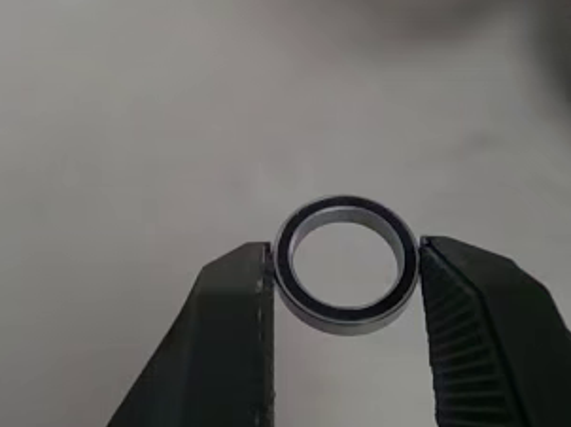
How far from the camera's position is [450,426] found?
0.275 ft

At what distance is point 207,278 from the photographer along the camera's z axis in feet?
0.28

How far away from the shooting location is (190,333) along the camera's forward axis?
2.97 inches

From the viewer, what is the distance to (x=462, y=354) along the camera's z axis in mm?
79

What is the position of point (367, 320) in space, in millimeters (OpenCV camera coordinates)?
(11, 14, 101)

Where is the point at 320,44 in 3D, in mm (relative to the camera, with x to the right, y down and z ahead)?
(10, -46, 203)

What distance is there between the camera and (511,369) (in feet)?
0.22

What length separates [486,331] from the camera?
0.07m

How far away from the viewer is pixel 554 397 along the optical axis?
66 mm

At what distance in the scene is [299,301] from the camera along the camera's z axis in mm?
102

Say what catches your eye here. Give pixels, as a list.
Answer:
- small metal ring (346, 265)

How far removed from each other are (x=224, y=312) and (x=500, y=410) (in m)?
0.03
